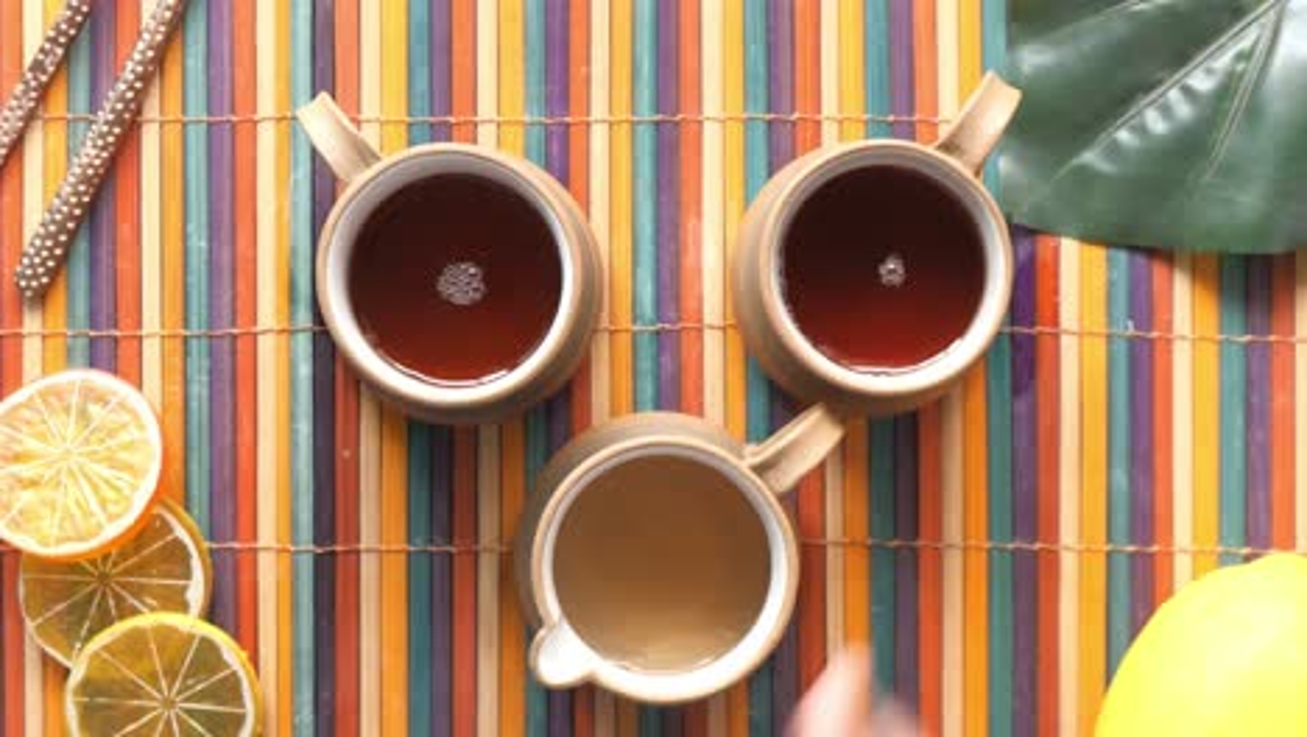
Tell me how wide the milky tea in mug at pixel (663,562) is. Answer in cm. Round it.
7 cm
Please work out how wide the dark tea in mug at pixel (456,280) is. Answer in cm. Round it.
6 cm
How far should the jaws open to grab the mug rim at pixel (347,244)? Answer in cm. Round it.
8 cm
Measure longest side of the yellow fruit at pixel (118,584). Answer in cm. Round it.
6 cm
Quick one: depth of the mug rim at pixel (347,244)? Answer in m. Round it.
0.75 m
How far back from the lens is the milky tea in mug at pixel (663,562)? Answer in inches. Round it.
31 in
